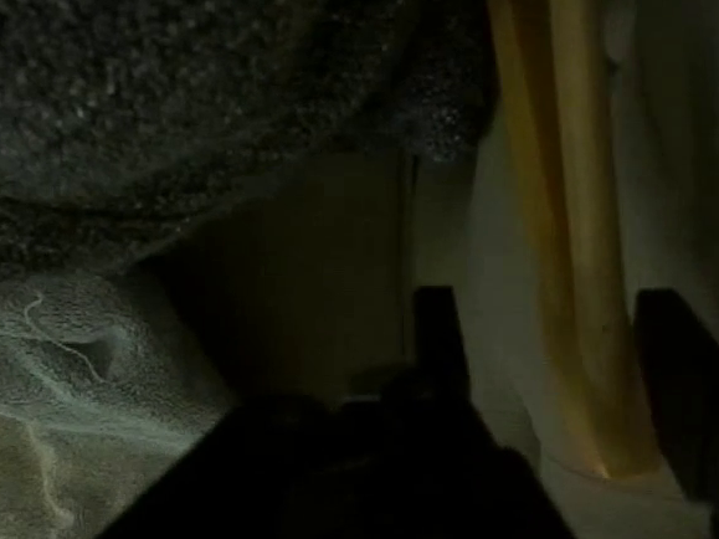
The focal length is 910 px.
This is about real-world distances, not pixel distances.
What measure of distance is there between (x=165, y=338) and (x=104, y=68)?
0.729 feet

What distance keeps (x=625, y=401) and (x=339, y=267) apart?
293 mm

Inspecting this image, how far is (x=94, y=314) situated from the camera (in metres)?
0.354

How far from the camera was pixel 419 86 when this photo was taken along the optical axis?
0.269 meters

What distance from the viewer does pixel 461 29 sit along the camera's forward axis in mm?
259

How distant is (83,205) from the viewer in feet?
0.723

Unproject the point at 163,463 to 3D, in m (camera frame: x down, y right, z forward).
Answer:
(0.097, -0.098, 0.462)

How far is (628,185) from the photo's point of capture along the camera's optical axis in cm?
18.9

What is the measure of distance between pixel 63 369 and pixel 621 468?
10.73 inches

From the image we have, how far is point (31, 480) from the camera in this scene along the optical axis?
47.8 cm

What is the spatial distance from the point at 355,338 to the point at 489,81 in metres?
0.217

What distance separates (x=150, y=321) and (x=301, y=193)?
92 mm

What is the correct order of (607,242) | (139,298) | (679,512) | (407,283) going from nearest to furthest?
1. (607,242)
2. (679,512)
3. (139,298)
4. (407,283)

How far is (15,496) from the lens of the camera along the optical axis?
1.567 feet

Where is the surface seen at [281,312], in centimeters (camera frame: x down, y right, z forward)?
(2.0, -3.8, 44.3)

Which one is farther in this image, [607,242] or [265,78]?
[265,78]

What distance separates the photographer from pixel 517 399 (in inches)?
12.84

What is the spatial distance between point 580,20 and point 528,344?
6.84 inches

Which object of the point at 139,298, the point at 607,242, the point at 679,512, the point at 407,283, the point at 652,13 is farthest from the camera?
the point at 407,283

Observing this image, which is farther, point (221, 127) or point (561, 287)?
point (221, 127)

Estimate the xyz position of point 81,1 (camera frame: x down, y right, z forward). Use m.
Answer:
(-0.040, -0.042, 0.137)

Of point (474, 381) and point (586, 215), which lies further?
point (474, 381)

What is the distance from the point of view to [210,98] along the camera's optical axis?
17.6 cm
